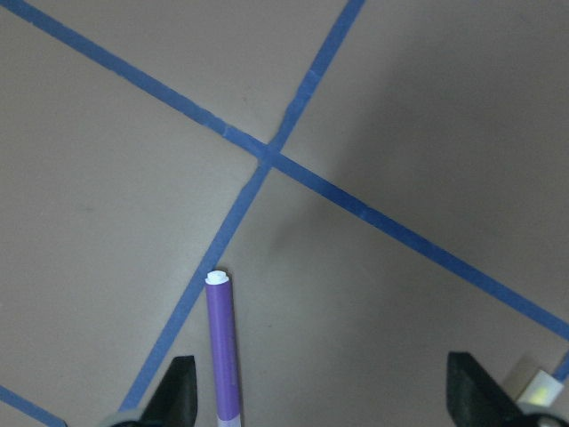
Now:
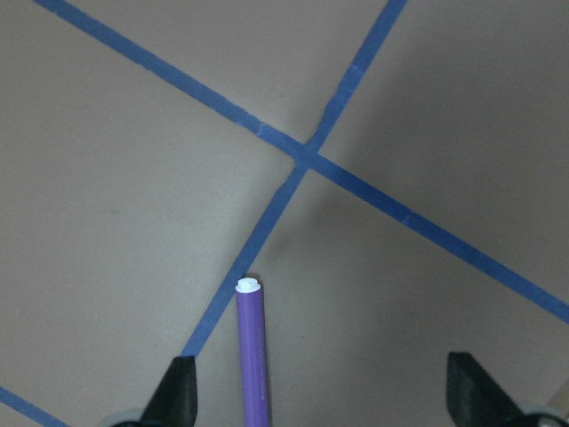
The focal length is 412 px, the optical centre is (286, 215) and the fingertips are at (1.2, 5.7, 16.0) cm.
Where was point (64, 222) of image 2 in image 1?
[41, 220]
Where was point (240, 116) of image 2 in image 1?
[206, 119]
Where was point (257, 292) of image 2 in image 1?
[225, 283]
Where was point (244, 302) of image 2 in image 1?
[213, 293]
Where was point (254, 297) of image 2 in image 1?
[223, 289]
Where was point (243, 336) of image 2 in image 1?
[213, 325]
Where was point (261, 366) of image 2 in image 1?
[231, 353]
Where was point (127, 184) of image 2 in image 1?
[100, 183]
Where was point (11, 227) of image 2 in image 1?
out of view
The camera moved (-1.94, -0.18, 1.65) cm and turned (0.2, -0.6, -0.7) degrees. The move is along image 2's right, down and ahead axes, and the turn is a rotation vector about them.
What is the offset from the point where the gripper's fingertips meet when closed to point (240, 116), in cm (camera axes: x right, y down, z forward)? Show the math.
Same point in image 1: (206, 119)
Lens distortion: small
With the camera's turn undone = (206, 119) rotated by (-0.2, 0.6, 0.7) degrees = (212, 120)
Disparity in x = 212 - 240 = -28 px
Pixels from centre = 212 - 286 = -74 px
Depth = (focal length * move right - pixels from centre * move ahead) / disparity = (412 * (-1.94) - (-74) * 1.65) / (-28) = (-799.28 - (-122.1)) / (-28) = -677.18 / (-28) = 24.2 cm
Right of the camera = (x - centre x) * depth / focal length = (240 - 286) * 24.2 / 412 = -2.7 cm
Down from the camera = (y - centre y) * depth / focal length = (116 - 215) * 24.2 / 412 = -5.8 cm
Offset = (right, down, depth) - fingertips = (-2.7, -5.8, 24.2) - (1.2, 5.7, 16.0) = (-3.9, -11.5, 8.2) cm
Would the fingertips close on that exact spot? no
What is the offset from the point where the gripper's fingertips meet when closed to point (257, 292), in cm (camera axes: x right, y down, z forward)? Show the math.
Same point in image 1: (225, 283)
Lens distortion: small
With the camera's turn undone = (225, 283) rotated by (-0.2, 0.6, 0.7) degrees = (229, 284)
Disparity in x = 229 - 257 = -28 px
Pixels from centre = 229 - 286 = -57 px
Depth = (focal length * move right - pixels from centre * move ahead) / disparity = (412 * (-1.94) - (-57) * 1.65) / (-28) = (-799.28 - (-94.05)) / (-28) = -705.23 / (-28) = 25.2 cm
Right of the camera = (x - centre x) * depth / focal length = (257 - 286) * 25.2 / 412 = -1.8 cm
Down from the camera = (y - centre y) * depth / focal length = (292 - 215) * 25.2 / 412 = 4.7 cm
Offset = (right, down, depth) - fingertips = (-1.8, 4.7, 25.2) - (1.2, 5.7, 16.0) = (-3.0, -1.0, 9.2) cm
Would the fingertips close on that exact spot? no
